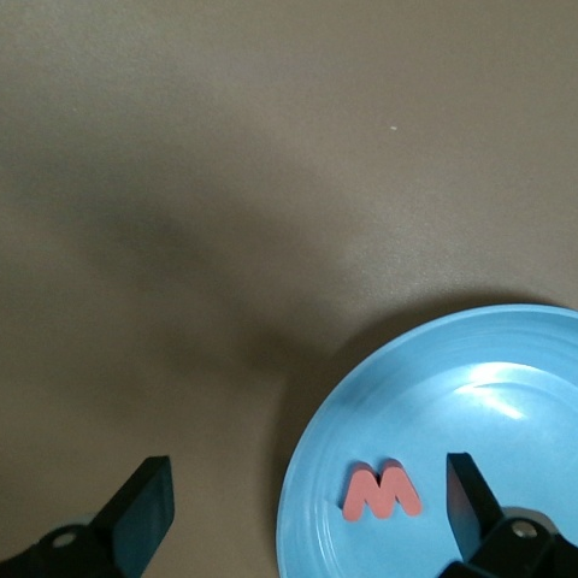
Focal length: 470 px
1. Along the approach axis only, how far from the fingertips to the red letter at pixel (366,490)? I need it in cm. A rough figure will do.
4
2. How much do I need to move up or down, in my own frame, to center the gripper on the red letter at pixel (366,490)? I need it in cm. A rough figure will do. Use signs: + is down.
3
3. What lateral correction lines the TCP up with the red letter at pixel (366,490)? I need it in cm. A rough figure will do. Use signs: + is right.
2
